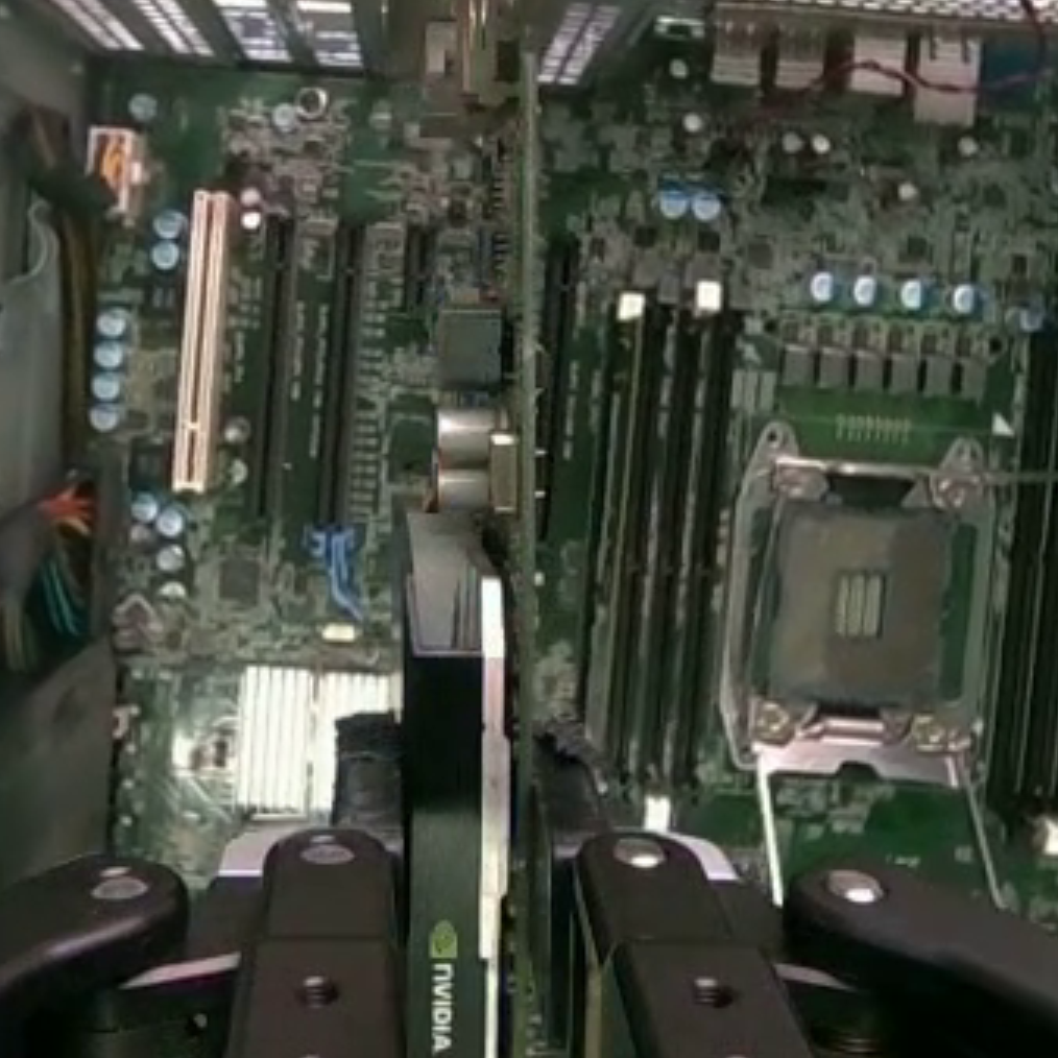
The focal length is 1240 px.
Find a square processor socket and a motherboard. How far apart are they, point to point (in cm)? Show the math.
Square processor socket: at (862, 574), depth ≈ 36.2 cm
Motherboard: at (862, 339), depth ≈ 36.1 cm
Offset across the image ≈ 6.9 cm
Depth offset = 36.2 - 36.1 = 0.1 cm
Straight-line distance = sqrt(offset across the image^2 + depth offset^2) = sqrt(6.9^2 + 0.1^2) = 6.9 cm
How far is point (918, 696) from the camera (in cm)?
36.2
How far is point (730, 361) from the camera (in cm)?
35.9
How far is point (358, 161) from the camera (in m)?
0.363
